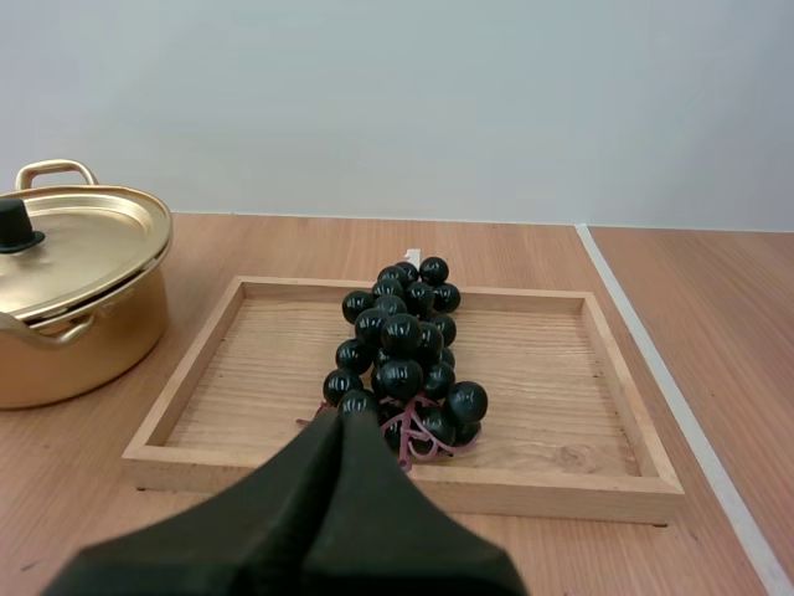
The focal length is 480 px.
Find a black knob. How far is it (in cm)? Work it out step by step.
Pixel: (17, 236)
Edge pixels: (22, 201), (22, 250)
Apparent size = 250 - 201 = 49 px
Physical size: about 2.8 cm
Distance from the camera = focal length * physical size / apparent size = 480 * 2.8 / 49 = 27.4 cm
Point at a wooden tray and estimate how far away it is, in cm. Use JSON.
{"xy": [568, 446], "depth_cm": 25.5}
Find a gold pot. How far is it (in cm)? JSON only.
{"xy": [83, 248], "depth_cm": 28.8}
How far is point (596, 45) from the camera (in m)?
0.38
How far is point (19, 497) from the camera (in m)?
0.24
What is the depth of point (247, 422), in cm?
26.6
